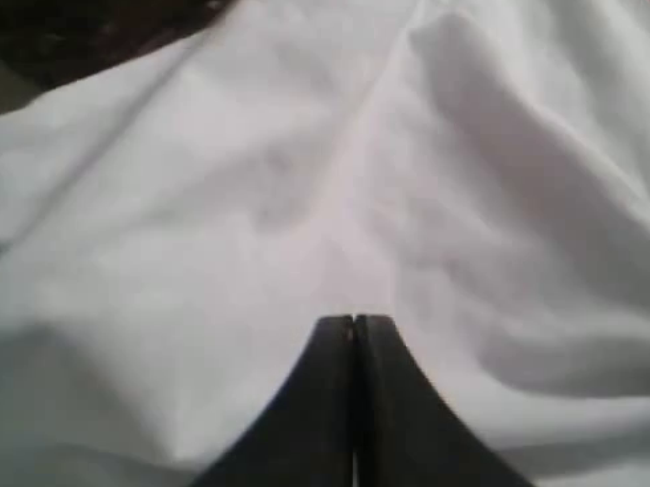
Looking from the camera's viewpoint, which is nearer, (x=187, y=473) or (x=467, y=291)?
(x=187, y=473)

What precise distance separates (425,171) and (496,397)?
73 millimetres

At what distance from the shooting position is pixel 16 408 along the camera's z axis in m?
0.162

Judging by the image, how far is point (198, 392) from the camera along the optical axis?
0.547 ft

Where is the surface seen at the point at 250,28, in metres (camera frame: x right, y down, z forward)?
(-0.022, -0.064, 0.192)

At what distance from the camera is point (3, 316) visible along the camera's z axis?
0.504 feet

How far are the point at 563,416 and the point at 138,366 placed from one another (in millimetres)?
119

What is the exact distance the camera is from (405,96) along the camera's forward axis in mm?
222

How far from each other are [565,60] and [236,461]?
0.684 ft

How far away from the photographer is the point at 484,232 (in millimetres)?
209

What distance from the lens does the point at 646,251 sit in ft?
0.687

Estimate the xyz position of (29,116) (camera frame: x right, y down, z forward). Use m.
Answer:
(-0.075, -0.033, 0.170)

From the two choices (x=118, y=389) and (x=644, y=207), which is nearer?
(x=118, y=389)

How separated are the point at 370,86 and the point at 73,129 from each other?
0.303 feet

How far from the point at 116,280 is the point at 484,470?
11.6cm

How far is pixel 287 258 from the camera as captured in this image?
0.625 feet

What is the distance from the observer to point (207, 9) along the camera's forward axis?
0.721 feet

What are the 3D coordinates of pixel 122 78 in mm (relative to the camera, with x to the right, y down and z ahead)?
(-57, -47, 185)

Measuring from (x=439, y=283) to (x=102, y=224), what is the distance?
0.099 metres

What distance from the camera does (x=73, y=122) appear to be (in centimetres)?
17.5

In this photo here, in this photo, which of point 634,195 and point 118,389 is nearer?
point 118,389
